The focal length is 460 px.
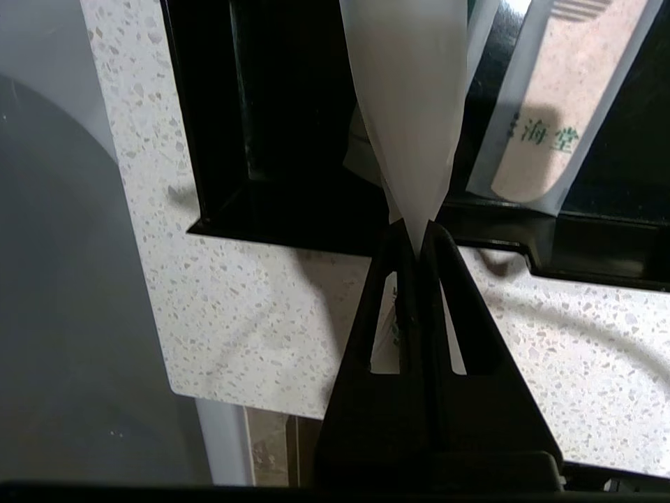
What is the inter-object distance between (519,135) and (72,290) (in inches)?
42.32

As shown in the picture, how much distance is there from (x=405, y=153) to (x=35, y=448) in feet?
4.82

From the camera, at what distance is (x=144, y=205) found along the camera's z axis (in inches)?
9.57

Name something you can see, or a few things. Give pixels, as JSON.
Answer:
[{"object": "slim clear sachet", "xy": [411, 105]}]

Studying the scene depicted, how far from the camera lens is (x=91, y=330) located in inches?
42.72

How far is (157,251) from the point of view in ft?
0.84

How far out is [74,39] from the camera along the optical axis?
1.523 ft

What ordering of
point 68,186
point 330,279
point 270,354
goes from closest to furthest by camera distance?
point 330,279 → point 270,354 → point 68,186

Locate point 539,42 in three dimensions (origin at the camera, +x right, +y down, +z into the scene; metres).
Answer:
(0.069, -0.070, 0.147)

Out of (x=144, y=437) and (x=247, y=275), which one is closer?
(x=247, y=275)

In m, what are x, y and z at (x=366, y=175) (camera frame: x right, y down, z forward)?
(0.013, -0.031, 0.183)

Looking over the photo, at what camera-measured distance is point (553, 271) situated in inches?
5.92

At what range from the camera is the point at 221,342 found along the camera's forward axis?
0.28 metres

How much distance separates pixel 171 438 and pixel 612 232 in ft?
4.14

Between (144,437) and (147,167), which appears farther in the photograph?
(144,437)

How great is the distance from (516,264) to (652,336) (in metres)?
0.08

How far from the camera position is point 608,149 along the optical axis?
0.16 meters

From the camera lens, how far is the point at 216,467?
69.0 centimetres
